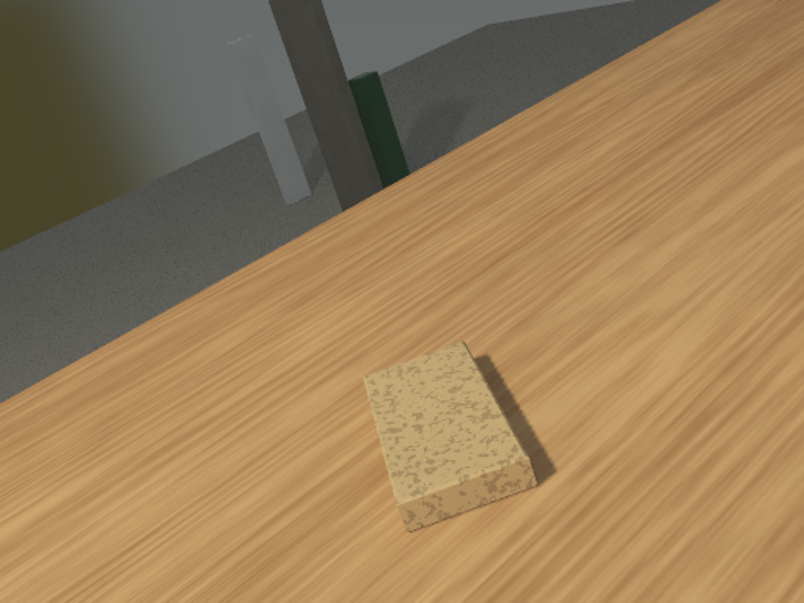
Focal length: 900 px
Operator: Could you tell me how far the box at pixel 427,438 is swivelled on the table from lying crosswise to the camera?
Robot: Around 81°.
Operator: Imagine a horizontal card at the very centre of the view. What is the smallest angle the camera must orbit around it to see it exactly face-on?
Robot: Around 68°.
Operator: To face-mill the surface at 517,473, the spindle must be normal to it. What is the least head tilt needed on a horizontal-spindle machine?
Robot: Around 0°.
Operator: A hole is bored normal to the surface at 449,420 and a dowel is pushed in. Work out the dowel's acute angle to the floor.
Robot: Around 90°.
